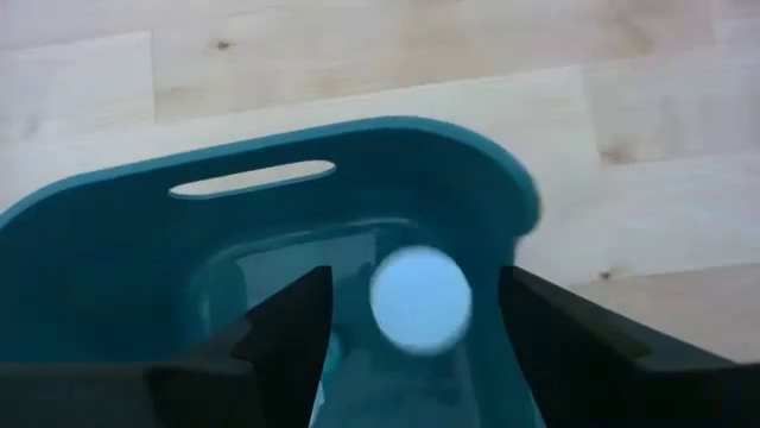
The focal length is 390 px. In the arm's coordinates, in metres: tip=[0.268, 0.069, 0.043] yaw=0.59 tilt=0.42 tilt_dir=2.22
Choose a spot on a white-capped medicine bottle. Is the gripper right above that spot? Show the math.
White-capped medicine bottle: pixel (418, 296)
Spot straight below the gripper: (418, 284)
Gap right in the image ≈ 0.000 m
Gap up in the image ≈ -0.002 m
Image right, in the arm's axes = (cos(yaw), sin(yaw)) = (cos(0.59), sin(0.59)) = (0.831, 0.556)
Image up, in the arm's axes = (-sin(yaw), cos(yaw)) = (-0.556, 0.831)
Move = gap right × image right + gap up × image up = 0.000 × (0.831, 0.556) + (-0.002) × (-0.556, 0.831) = (0.001, -0.002) m
Target = tip + move = (0.268, 0.069) + (0.001, -0.002) = (0.269, 0.067) m
Length of the move = √(0.001² + (-0.002)²) = 0.002 m
Lined up (within 0.02 m)? 0.002 < 0.02, so yes
